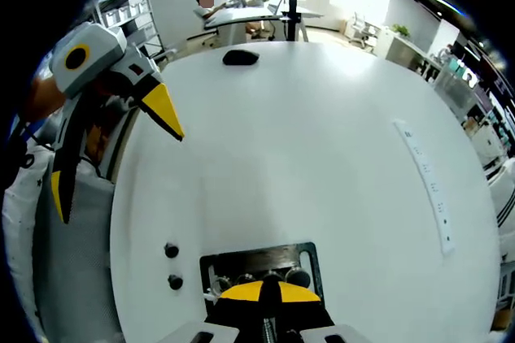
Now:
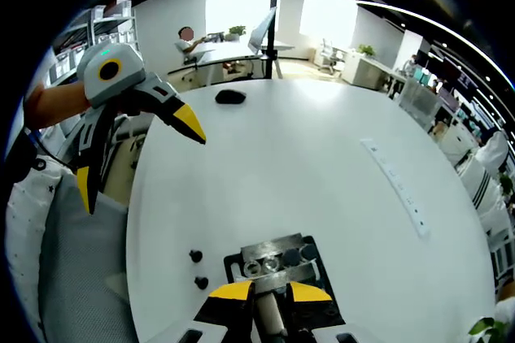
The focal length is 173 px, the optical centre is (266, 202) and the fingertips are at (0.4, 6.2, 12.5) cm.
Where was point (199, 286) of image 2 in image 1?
[171, 286]
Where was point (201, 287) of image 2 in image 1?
[173, 287]
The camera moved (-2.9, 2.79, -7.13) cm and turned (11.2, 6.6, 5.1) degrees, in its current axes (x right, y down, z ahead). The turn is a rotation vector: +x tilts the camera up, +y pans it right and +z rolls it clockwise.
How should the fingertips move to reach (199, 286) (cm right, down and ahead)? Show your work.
In image 1: (171, 286)
Lens distortion: too large to triangulate
Estimated depth ≈ 20.1 cm
Right of the camera ≈ -9.0 cm
Down from the camera ≈ 11.3 cm
Offset = (right, down, depth) - fingertips = (-9.0, 11.3, 20.1) - (0.4, 6.2, 12.5) = (-9.4, 5.1, 7.6) cm
Between the fingers? no
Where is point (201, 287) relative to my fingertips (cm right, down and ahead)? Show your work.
In image 1: (173, 287)
Lens distortion: too large to triangulate
Estimated depth ≈ 20.2 cm
Right of the camera ≈ -8.8 cm
Down from the camera ≈ 11.5 cm
Offset = (right, down, depth) - fingertips = (-8.8, 11.5, 20.2) - (0.4, 6.2, 12.5) = (-9.2, 5.3, 7.7) cm
Between the fingers? no
